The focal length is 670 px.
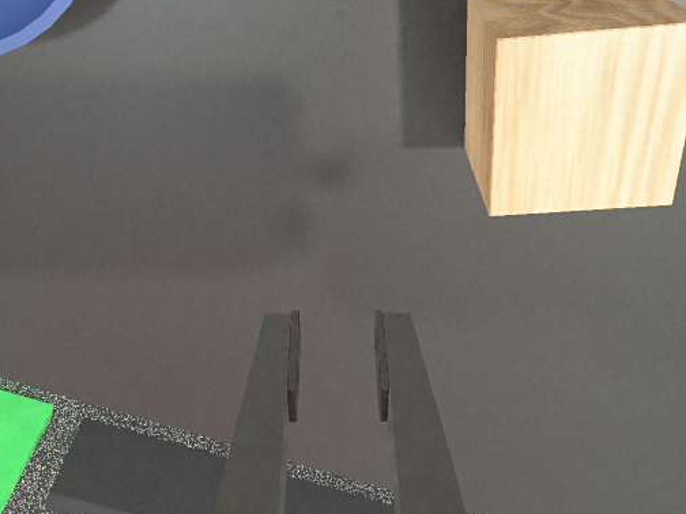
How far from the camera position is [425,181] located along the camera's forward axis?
20.1cm

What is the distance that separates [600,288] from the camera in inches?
8.71

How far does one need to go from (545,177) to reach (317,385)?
12.5 centimetres

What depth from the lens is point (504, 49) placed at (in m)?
0.14

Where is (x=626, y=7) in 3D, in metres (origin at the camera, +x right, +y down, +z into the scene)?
(0.063, -0.055, 0.151)

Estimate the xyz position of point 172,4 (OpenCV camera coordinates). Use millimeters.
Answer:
(-45, -67, 174)

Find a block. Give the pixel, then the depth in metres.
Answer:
(579, 97), 0.145 metres

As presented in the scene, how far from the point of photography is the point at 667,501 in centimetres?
27.6

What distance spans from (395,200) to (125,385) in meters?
0.12

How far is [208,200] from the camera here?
0.674 ft

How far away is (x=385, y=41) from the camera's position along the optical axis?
0.588 ft

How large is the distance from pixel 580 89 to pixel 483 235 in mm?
74

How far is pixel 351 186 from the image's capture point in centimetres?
20.2

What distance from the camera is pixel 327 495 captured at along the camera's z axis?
1568mm
